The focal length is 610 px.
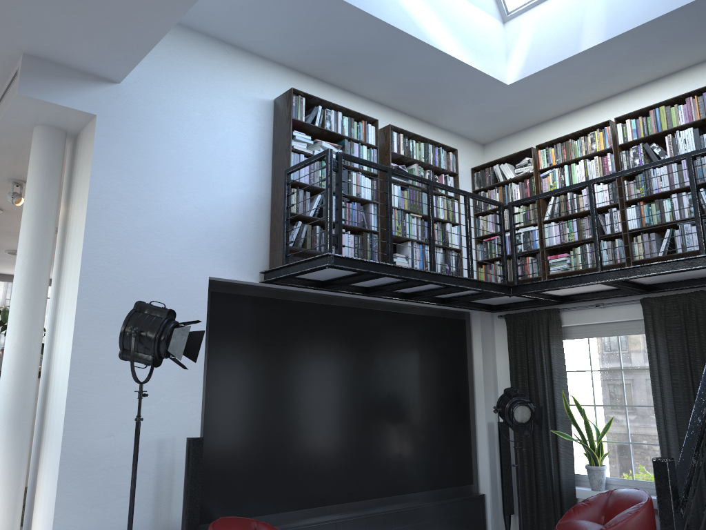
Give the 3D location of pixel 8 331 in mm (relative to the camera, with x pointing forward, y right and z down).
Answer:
(4326, -2439, 645)

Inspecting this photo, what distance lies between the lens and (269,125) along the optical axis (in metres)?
5.54

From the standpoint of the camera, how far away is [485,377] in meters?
6.83

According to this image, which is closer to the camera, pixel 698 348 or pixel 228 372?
pixel 228 372

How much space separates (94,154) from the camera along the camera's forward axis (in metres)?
4.45

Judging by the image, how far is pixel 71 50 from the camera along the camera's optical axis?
13.9 ft

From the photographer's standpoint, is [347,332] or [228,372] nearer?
[228,372]

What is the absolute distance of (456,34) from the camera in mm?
5737

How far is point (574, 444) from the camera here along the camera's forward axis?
628 cm

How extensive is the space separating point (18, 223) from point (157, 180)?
3670mm

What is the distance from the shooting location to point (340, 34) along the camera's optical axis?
5.27 metres

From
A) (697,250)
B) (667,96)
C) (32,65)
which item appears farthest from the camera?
(667,96)

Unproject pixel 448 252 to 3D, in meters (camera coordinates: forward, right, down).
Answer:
(6.42, 1.00, 0.12)

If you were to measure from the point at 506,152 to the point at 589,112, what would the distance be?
1098mm

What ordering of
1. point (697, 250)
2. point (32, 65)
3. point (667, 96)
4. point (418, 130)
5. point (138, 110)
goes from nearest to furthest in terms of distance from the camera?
point (32, 65) → point (138, 110) → point (697, 250) → point (667, 96) → point (418, 130)

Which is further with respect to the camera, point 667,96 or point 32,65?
point 667,96

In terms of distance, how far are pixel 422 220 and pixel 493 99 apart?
59.6 inches

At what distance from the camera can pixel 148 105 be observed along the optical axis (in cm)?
481

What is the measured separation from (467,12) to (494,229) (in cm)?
239

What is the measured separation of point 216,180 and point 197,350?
5.46ft

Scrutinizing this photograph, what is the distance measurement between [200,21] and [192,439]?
131 inches

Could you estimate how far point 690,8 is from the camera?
16.2ft

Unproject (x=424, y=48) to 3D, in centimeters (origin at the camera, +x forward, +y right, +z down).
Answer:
(550, 64, -173)
